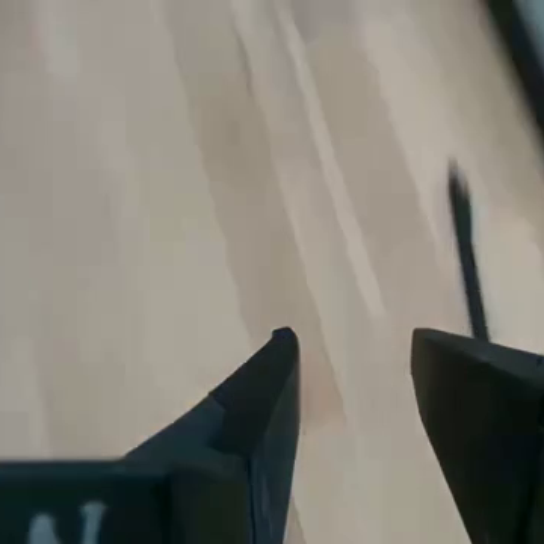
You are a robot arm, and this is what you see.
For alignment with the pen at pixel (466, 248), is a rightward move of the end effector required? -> Yes.
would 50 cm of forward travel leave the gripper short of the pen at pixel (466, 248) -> No.
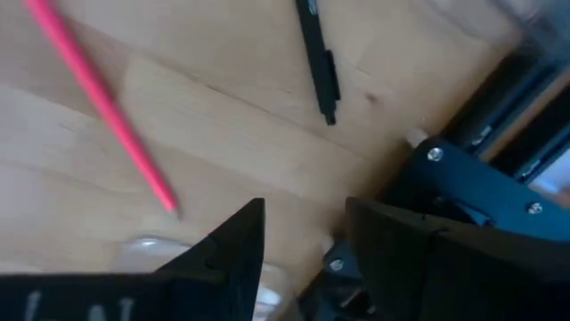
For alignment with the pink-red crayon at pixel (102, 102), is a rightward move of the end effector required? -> No.
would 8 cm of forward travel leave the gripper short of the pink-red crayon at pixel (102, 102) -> No.
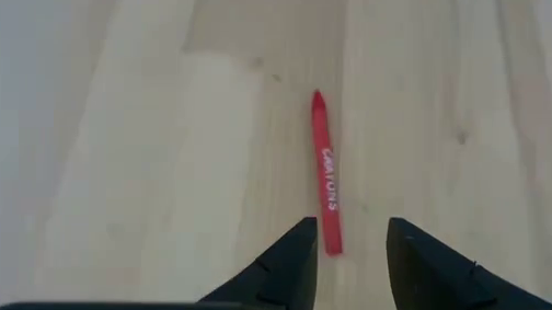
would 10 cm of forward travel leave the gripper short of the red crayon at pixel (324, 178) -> No.
